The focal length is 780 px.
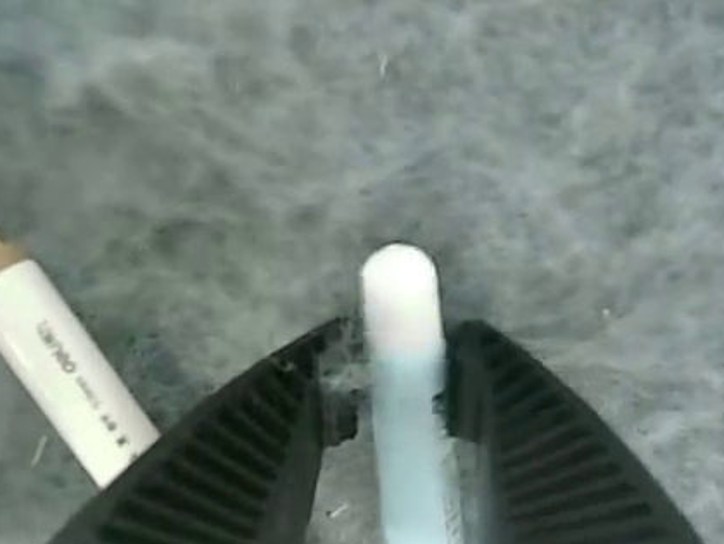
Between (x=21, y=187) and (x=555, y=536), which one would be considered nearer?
(x=555, y=536)

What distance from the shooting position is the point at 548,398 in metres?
0.104

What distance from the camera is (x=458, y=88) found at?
4.42 inches

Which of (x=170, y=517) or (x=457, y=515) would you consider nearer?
(x=170, y=517)

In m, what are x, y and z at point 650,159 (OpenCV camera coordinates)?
(0.044, -0.017, 0.115)

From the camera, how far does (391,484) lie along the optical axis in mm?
121

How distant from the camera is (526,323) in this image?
0.400 feet

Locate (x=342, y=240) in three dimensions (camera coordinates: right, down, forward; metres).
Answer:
(-0.003, -0.005, 0.119)

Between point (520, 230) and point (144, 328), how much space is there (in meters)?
0.059

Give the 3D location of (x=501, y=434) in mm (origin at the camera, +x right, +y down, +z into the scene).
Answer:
(18, 21, 101)

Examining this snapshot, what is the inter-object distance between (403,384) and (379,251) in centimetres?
2.0

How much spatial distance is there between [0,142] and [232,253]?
36 mm

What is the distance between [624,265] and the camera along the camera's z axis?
119 millimetres

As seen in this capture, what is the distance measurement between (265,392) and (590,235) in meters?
0.054

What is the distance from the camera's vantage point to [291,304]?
0.398 ft

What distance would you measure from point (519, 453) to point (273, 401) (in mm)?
34

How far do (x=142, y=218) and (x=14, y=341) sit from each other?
0.080 feet

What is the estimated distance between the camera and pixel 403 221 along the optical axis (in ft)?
0.386

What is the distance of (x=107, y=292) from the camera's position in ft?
0.397

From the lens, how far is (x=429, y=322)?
4.67 inches

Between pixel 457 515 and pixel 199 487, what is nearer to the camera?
pixel 199 487
